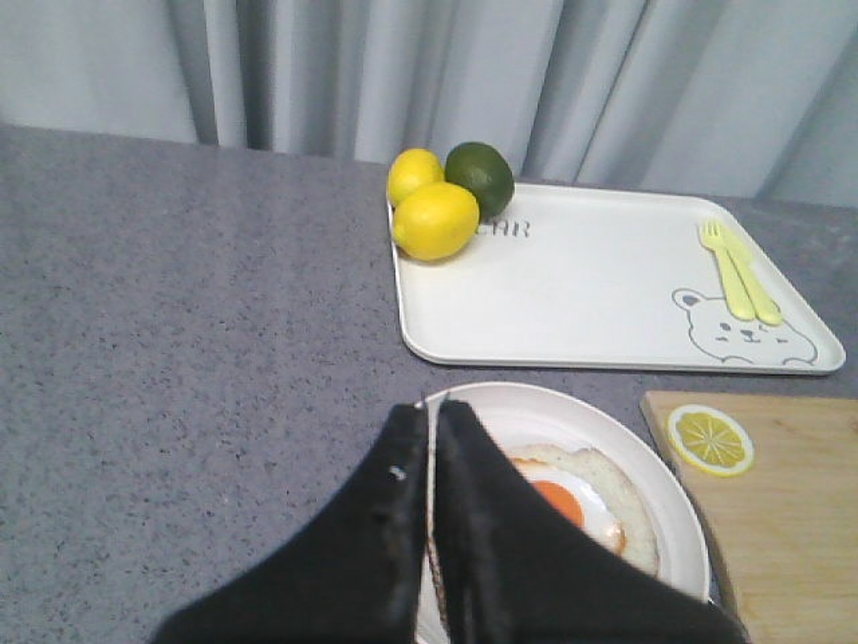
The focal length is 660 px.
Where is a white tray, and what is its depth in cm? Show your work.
Location: (585, 278)
Opposite edges: (395, 271), (789, 282)
Size in pixels = sqrt((789 - 395)^2 + (282 - 271)^2) = 394 px
Real size ≈ 37.7 cm
Depth = focal length * real size / size in pixels = 660 * 37.7 / 394 = 63.2 cm
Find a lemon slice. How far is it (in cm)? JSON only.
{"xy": [704, 435], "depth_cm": 45.0}
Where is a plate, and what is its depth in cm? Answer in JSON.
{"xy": [519, 415], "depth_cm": 44.8}
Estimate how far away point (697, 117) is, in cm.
75.6
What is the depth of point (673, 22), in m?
0.66
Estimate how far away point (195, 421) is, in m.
0.42
